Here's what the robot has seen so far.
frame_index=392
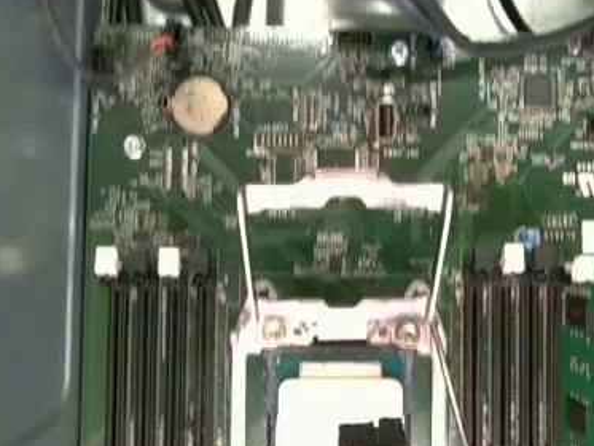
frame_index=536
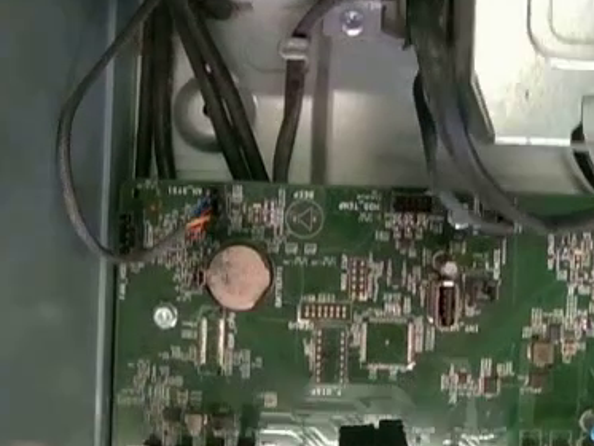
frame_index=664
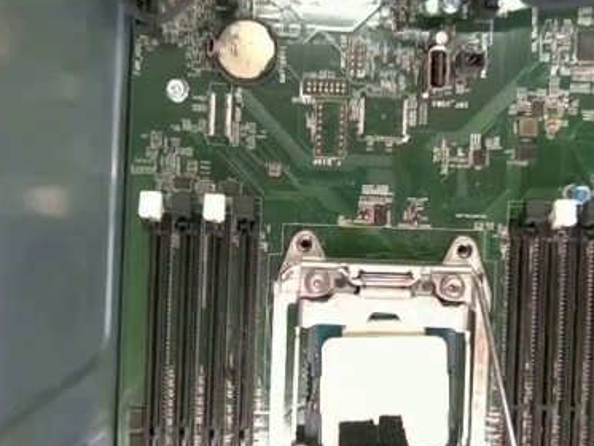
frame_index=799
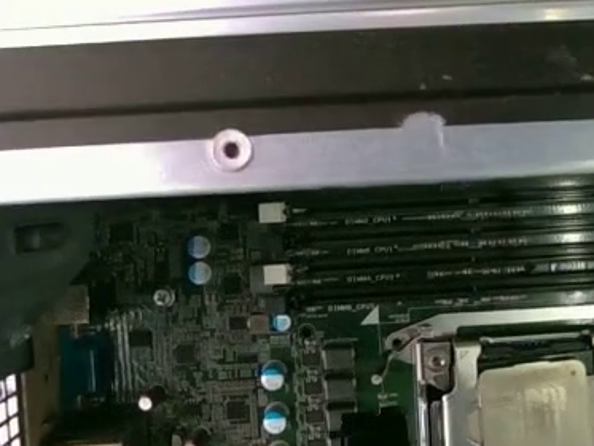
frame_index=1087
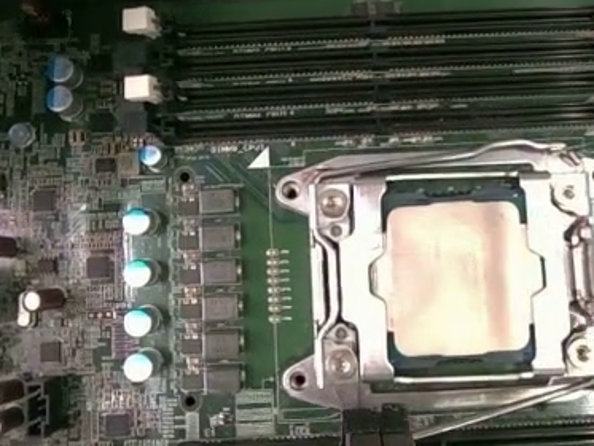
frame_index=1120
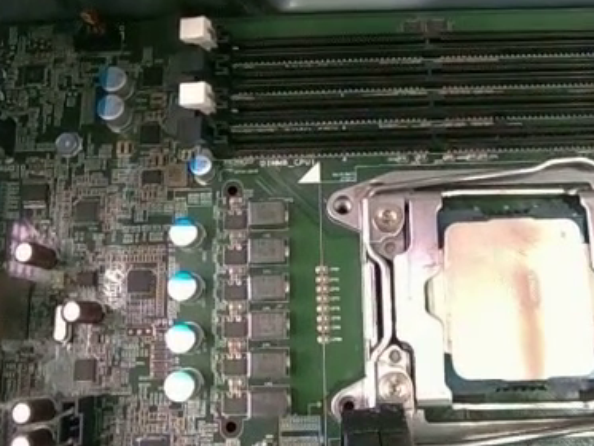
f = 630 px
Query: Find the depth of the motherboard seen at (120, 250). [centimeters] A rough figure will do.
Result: ~19 cm.
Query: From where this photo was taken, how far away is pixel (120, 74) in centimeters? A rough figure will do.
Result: ~19 cm.
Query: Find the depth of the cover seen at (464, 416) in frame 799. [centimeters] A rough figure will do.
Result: ~22 cm.
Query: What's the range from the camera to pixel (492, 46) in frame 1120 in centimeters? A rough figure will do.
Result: ~19 cm.
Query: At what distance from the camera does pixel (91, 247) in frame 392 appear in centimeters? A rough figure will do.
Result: ~23 cm.
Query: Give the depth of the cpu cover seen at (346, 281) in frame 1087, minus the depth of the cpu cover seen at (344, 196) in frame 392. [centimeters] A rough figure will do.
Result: -3 cm.
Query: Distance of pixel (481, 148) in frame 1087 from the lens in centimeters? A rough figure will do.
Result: ~19 cm.
